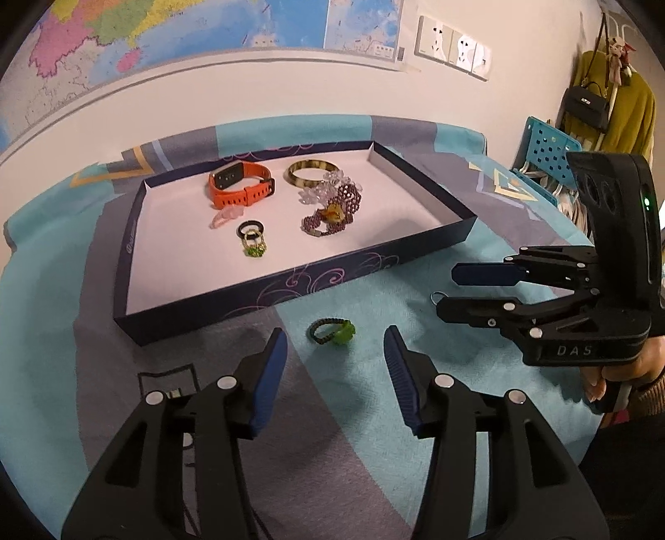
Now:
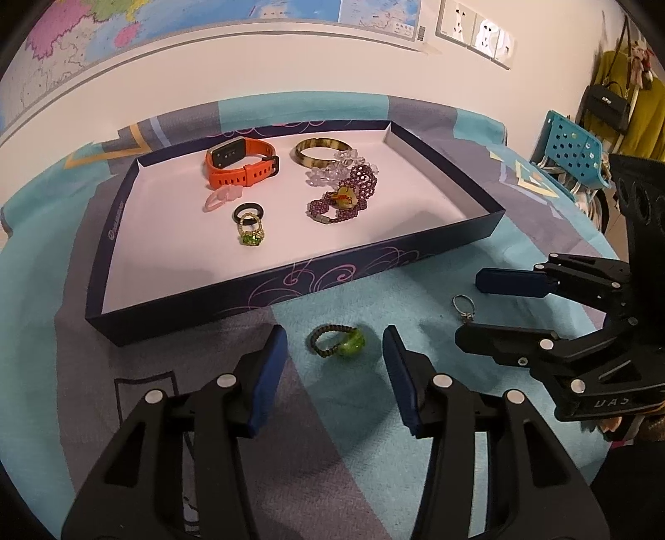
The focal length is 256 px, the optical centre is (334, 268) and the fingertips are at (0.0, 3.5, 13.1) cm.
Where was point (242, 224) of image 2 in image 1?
[246, 239]
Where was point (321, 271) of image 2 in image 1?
[316, 274]
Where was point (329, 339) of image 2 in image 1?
[325, 330]
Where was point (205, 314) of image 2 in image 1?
[218, 314]
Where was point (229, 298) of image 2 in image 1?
[239, 299]
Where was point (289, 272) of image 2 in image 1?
[291, 275]
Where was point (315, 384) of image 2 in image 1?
[315, 368]
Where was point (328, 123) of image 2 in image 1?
[317, 145]
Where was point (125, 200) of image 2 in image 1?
[137, 218]
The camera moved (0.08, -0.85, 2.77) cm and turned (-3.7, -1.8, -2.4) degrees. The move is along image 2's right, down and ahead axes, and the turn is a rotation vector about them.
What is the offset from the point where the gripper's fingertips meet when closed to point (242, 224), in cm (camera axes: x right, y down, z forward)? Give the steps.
Same point in image 1: (246, 239)
Lens distortion: small
Corrected for the turn = (246, 239) rotated by (3.7, 1.8, 2.4) degrees = (256, 219)
Disparity in x = 256 - 242 = 14 px
Pixels from centre = 256 - 334 = -78 px
Depth = (focal length · move right - pixels from centre · move ahead) / disparity = (256 · 0.08 - (-78) · 2.77) / 14 = (20.48 - (-216.06)) / 14 = 236.54 / 14 = 16.9 cm
Right of the camera ≈ -6.4 cm
Down from the camera ≈ -3.1 cm
Offset = (right, down, depth) - fingertips = (-6.4, -3.1, 16.9) - (0.0, 3.5, 13.1) = (-6.4, -6.6, 3.8) cm
Would the fingertips close on that exact spot? no
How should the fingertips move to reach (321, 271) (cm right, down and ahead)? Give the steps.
Same point in image 1: (316, 274)
Lens distortion: small
Corrected for the turn = (316, 274) rotated by (3.7, 1.8, 2.4) degrees = (324, 257)
Disparity in y = 257 - 271 = -14 px
Pixels from centre = 257 - 268 = -11 px
Depth = (focal length · move down - pixels from centre · move ahead) / disparity = (256 · (-0.85) - (-11) · 2.77) / (-14) = (-217.6 - (-30.47)) / (-14) = -187.13 / (-14) = 13.4 cm
Right of the camera = (x - centre x) · depth / focal length = (321 - 334) · 13.4 / 256 = -0.7 cm
Down from the camera = (y - centre y) · depth / focal length = (271 - 268) · 13.4 / 256 = 0.2 cm
Offset = (right, down, depth) - fingertips = (-0.7, 0.2, 13.4) - (0.0, 3.5, 13.1) = (-0.7, -3.3, 0.3) cm
Would the fingertips close on that exact spot? no
